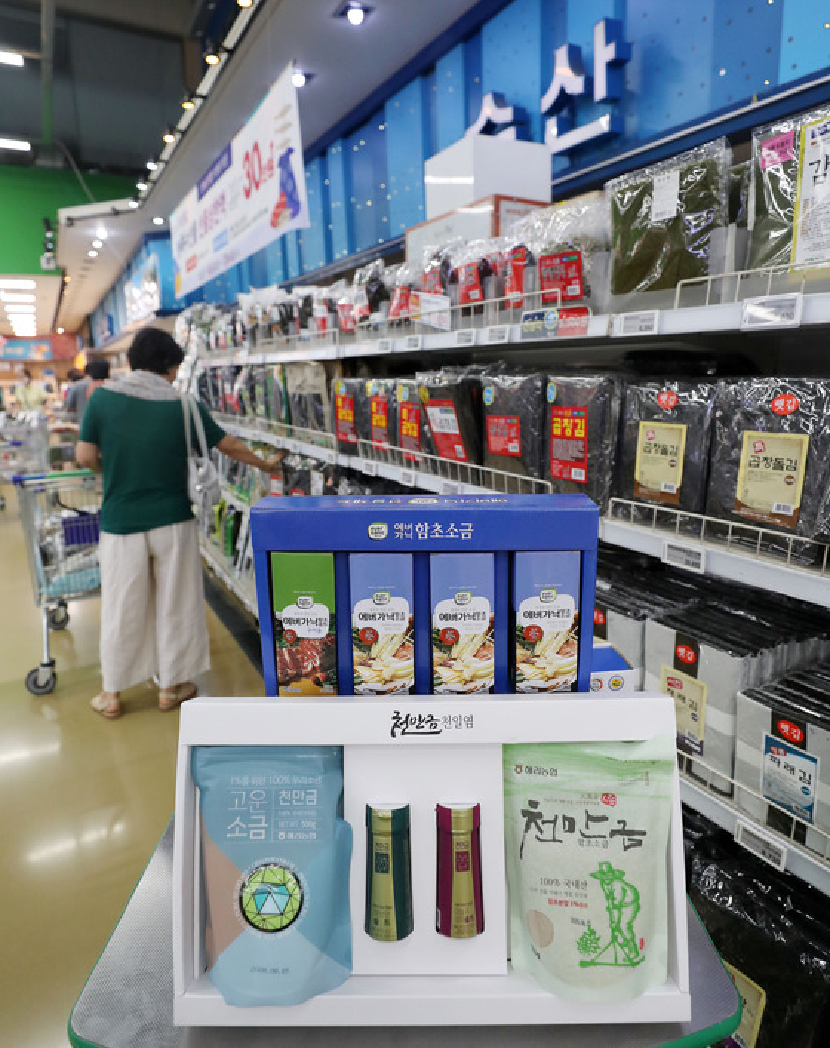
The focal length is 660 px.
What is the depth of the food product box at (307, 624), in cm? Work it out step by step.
Opposite edges: (302, 552), (306, 695)
Physical size ≈ 17.9 cm
Size in the image = √((306 − 302)² + (695 − 552)²) = 143 px
Distance = focal length × physical size ÷ size in the image = 660 × 17.9 ÷ 143 = 82.6 cm
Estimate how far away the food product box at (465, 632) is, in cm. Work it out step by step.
Opposite edges: (461, 553), (463, 693)
Physical size ≈ 17.3 cm
Size in the image = √((463 − 461)² + (693 − 553)²) = 140 px
Distance = focal length × physical size ÷ size in the image = 660 × 17.3 ÷ 140 = 81.6 cm
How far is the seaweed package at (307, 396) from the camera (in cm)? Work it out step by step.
Opposite edges: (304, 362), (312, 430)
Physical size ≈ 32.7 cm
Size in the image = √((312 − 304)² + (430 − 362)²) = 68 px
Distance = focal length × physical size ÷ size in the image = 660 × 32.7 ÷ 68 = 317.4 cm
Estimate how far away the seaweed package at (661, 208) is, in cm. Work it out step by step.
Opposite edges: (724, 140), (613, 296)
Physical size ≈ 38.2 cm
Size in the image = √((724 − 613)² + (296 − 140)²) = 191 px
Distance = focal length × physical size ÷ size in the image = 660 × 38.2 ÷ 191 = 132.0 cm
